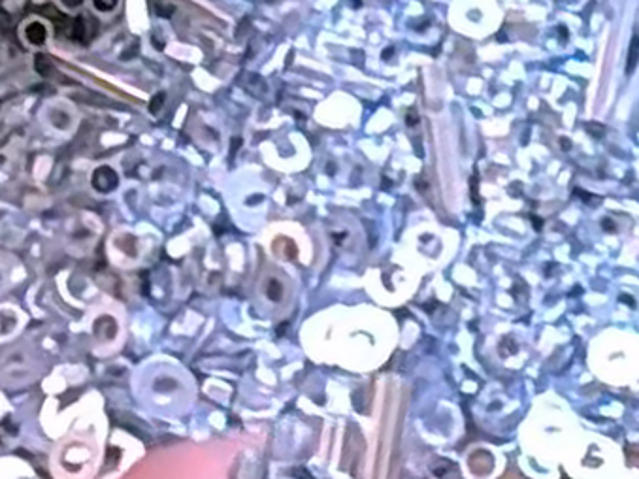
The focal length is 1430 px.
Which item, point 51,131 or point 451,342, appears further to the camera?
point 51,131

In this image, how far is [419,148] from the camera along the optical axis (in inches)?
16.01

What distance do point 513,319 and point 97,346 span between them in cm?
11.8

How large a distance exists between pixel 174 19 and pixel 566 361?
0.509 feet

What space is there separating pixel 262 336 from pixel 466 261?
0.061m

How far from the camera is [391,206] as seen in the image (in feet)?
1.329

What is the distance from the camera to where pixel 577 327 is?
1.276ft

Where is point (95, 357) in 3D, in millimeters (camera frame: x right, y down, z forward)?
(-64, 33, 405)

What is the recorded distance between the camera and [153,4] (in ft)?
1.436

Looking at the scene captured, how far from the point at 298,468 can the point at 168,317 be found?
0.102 meters

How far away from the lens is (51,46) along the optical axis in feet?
1.482

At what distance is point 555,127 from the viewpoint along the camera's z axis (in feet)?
1.318

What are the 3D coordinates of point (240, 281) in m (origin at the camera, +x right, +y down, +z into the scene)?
(-0.023, 0.012, 0.409)

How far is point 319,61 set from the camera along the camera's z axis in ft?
1.363

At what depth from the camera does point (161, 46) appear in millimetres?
431

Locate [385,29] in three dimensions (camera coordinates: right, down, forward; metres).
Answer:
(0.019, -0.061, 0.417)

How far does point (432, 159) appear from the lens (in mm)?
404

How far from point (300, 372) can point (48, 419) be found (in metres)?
0.072

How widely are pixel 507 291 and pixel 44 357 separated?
0.436ft
